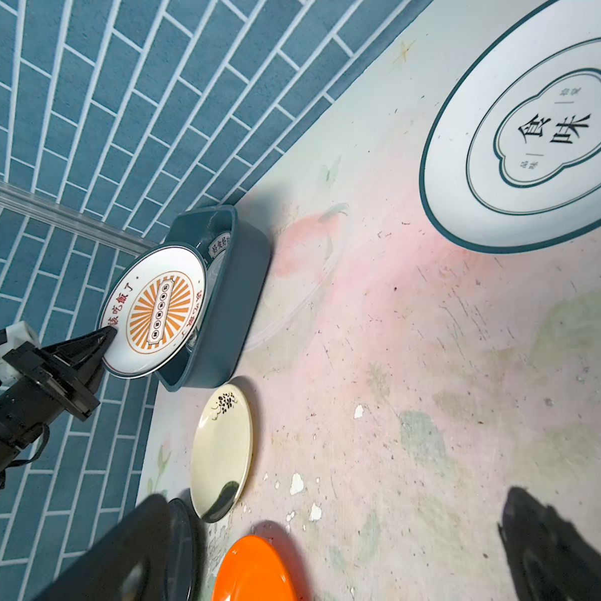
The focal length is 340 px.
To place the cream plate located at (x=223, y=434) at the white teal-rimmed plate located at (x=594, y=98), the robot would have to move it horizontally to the right in the image.
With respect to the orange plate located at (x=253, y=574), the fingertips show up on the right side of the frame.
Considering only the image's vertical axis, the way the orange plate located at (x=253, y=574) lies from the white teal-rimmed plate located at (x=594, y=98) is down.
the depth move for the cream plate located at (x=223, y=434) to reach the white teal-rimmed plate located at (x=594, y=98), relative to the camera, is closer
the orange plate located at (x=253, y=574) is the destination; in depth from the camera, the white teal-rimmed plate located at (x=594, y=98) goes farther
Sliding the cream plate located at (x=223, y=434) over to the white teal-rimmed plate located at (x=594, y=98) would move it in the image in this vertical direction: up.
